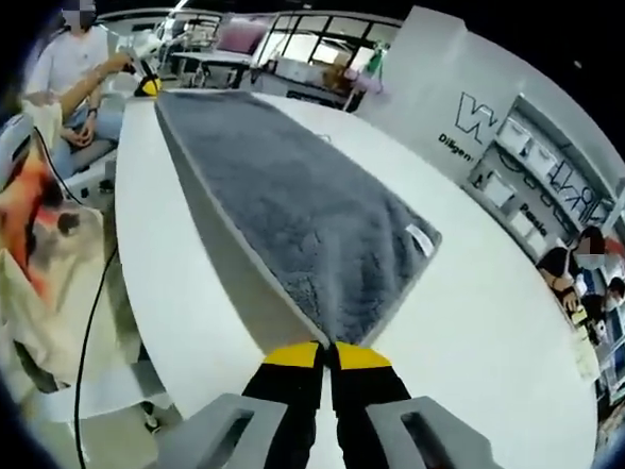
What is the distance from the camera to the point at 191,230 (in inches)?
6.98

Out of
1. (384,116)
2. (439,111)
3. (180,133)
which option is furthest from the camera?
(384,116)

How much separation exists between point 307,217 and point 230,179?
0.097 metres

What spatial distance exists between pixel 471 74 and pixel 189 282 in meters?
3.061

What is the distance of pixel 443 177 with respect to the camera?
2.827 ft

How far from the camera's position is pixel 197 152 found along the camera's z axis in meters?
0.251

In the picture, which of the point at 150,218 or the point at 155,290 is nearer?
the point at 155,290

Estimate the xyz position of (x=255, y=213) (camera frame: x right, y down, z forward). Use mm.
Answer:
(-53, -20, 203)

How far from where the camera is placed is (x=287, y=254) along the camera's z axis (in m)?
0.178

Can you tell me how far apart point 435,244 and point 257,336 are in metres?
0.288

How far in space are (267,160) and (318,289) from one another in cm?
20.2

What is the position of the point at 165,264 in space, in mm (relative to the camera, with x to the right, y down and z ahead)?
(-113, 22, 144)

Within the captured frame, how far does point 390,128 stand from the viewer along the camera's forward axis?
8.187 feet

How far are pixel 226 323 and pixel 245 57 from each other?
0.948m

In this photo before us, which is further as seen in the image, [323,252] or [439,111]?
[439,111]

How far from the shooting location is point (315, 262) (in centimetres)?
18.1

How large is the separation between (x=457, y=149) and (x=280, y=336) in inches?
109.67

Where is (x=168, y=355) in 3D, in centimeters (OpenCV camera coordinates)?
(-8.8, 7.2, 10.0)

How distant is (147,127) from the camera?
28.5 cm

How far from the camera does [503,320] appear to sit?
24.7 centimetres

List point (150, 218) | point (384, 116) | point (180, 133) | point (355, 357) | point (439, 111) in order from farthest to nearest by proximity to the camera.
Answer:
1. point (384, 116)
2. point (439, 111)
3. point (180, 133)
4. point (150, 218)
5. point (355, 357)

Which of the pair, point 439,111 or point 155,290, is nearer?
point 155,290

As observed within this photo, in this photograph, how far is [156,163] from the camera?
0.739 ft
